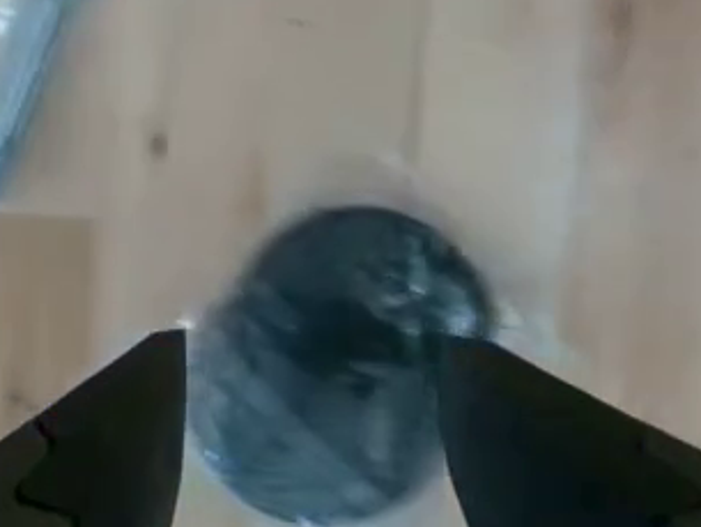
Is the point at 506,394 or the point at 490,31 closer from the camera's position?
the point at 506,394

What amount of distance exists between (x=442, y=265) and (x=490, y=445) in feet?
0.410

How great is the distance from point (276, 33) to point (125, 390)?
0.529ft

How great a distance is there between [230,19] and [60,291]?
3.91 inches

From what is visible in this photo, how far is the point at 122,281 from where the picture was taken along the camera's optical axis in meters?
0.226

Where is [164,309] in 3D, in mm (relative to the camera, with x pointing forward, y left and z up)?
(226, 57, -14)

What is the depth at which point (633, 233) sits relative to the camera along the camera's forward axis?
220 mm

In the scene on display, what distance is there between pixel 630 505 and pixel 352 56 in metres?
0.175

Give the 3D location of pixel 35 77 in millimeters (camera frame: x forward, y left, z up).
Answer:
(222, 99, 59)

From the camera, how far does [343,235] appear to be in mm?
217

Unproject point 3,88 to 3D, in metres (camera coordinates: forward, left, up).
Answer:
(0.223, 0.110, 0.055)

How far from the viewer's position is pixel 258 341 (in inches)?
8.47

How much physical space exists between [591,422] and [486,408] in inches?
0.57

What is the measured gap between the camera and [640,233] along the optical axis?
22.0 centimetres

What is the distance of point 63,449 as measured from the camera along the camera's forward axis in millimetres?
66

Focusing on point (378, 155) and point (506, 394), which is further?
point (378, 155)

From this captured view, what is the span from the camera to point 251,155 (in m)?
0.222

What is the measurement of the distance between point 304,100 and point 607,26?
87 millimetres

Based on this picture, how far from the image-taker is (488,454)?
0.302ft

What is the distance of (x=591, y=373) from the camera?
223mm
